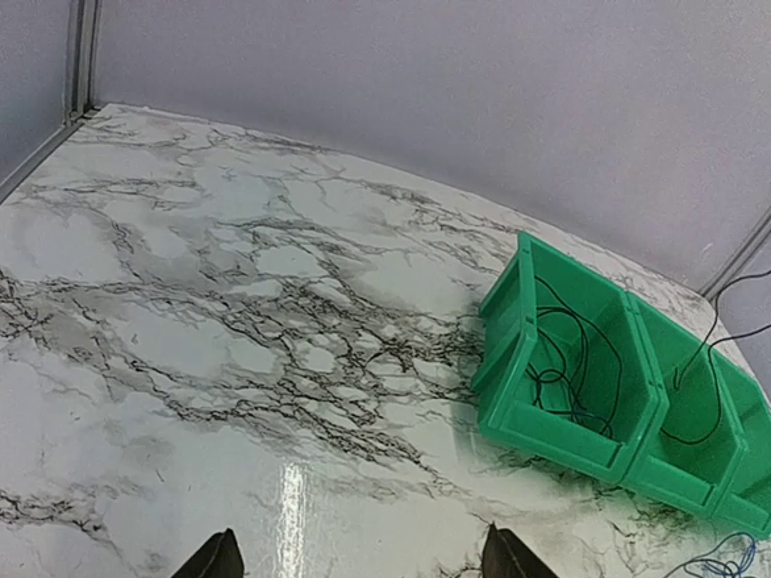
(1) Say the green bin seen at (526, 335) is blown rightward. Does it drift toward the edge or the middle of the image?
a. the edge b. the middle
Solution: a
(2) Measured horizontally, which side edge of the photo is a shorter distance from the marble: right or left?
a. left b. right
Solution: a
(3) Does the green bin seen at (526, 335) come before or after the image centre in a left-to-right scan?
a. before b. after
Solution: b
